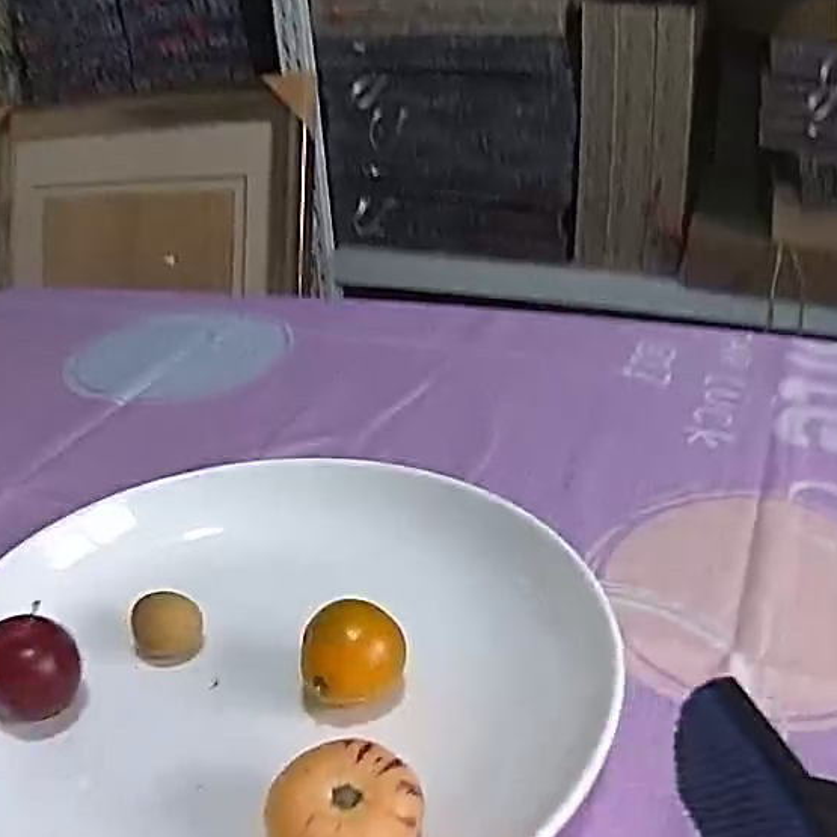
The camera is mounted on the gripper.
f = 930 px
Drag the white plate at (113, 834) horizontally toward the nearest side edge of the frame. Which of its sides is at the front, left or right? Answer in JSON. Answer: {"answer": "left"}
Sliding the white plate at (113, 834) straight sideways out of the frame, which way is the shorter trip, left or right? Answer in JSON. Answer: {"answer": "left"}
